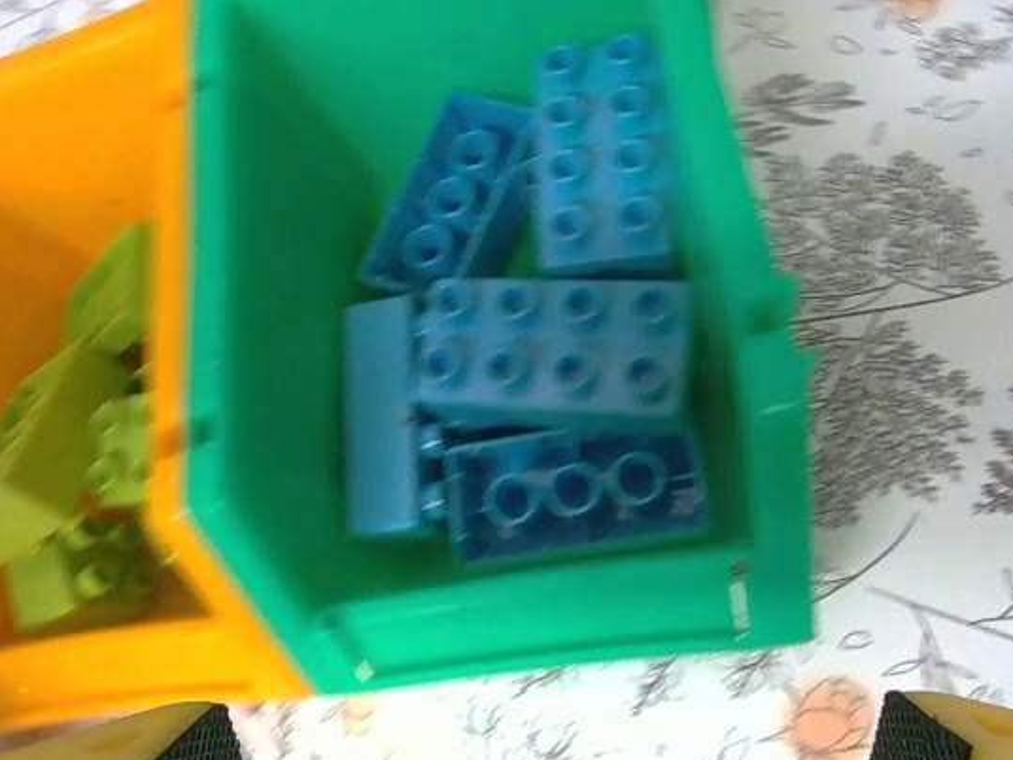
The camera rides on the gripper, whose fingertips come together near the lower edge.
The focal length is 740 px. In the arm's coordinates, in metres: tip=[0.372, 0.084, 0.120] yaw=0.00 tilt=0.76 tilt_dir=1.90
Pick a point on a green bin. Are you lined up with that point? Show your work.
Green bin: pixel (259, 282)
Spot straight below the gripper: (670, 691)
Error right in the picture: about -0.080 m
Error up in the picture: about 0.093 m
Picture right, in the arm's axes = (cos(yaw), sin(yaw)) = (cos(0.00), sin(0.00)) = (1.000, 0.000)
Picture up, in the arm's axes = (-sin(yaw), cos(yaw)) = (0.000, 1.000)
Move = error right * picture right + error up * picture up = -0.080 * (1.000, 0.000) + 0.093 * (0.000, 1.000) = (-0.080, 0.093) m
Goal = tip + move = (0.372, 0.084) + (-0.080, 0.093) = (0.292, 0.177) m
Distance to move = sqrt((-0.080)^2 + 0.093^2) = 0.123 m
Lined up (within 0.02 m)? 0.123 >= 0.02, so no
